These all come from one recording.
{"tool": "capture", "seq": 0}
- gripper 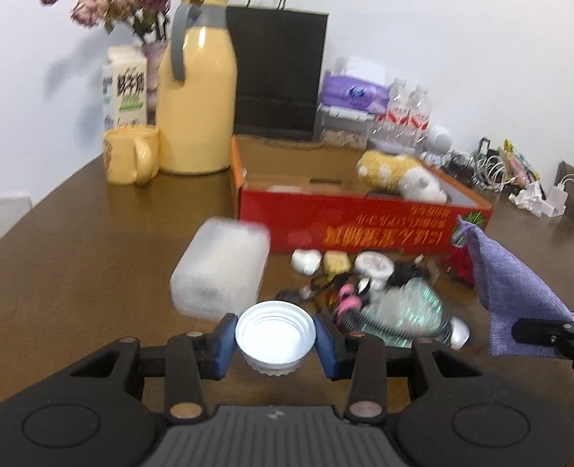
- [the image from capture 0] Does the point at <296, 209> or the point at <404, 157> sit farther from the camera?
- The point at <404, 157>.
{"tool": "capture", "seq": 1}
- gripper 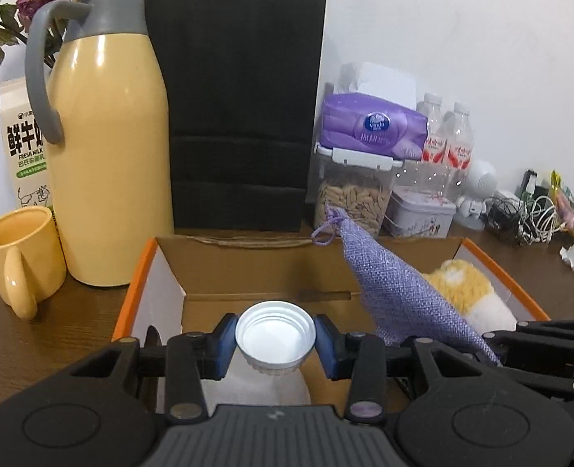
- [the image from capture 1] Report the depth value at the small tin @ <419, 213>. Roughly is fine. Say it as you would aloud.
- Seventeen inches.
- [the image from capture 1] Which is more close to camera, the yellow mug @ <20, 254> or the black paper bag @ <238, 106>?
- The yellow mug.
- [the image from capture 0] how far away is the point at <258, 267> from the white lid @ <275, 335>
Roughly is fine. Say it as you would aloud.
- Four inches.
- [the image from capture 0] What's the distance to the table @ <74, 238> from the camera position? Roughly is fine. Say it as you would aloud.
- Eleven inches.
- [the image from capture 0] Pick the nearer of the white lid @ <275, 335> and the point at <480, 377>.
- The point at <480, 377>.
